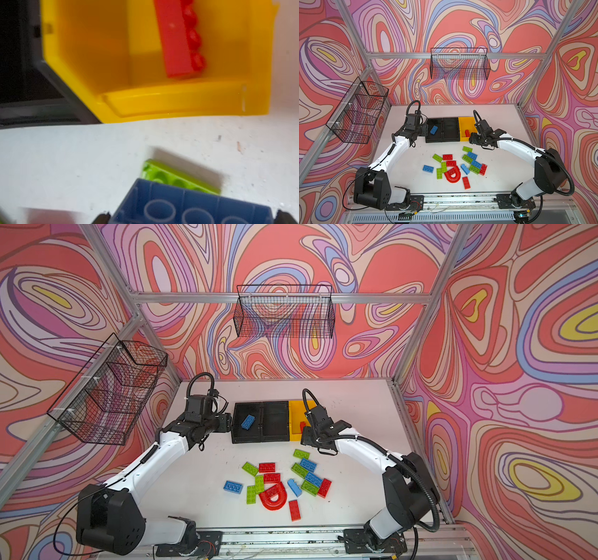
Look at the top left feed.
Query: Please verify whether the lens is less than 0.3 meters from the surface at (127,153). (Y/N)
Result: Y.
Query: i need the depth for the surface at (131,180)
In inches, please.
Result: I'd say 9 inches.
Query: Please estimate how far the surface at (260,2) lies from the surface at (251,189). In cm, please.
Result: Roughly 13 centimeters.
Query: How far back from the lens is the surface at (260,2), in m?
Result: It's roughly 0.09 meters from the lens.
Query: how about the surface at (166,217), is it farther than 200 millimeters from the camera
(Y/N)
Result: N.
